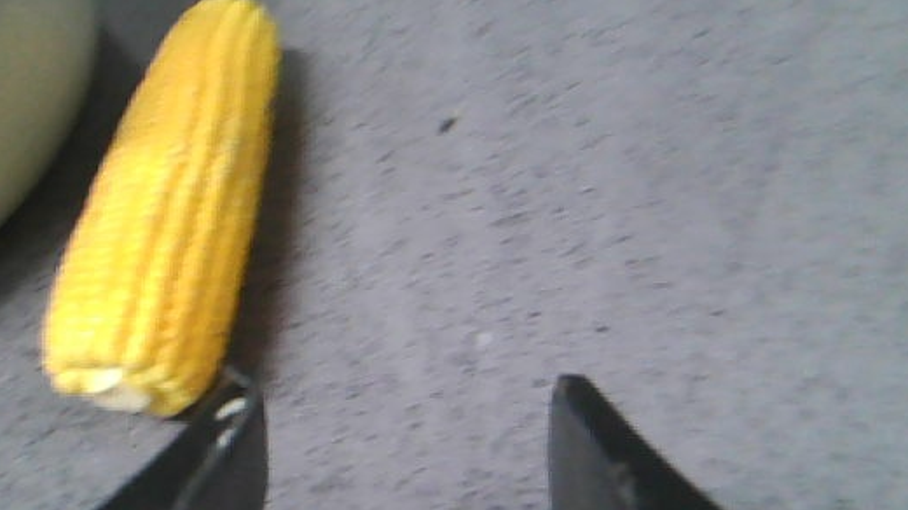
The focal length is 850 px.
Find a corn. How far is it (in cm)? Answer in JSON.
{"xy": [144, 299], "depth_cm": 22.9}
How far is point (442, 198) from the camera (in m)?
0.291
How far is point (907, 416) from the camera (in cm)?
23.2
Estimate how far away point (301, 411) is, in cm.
25.1
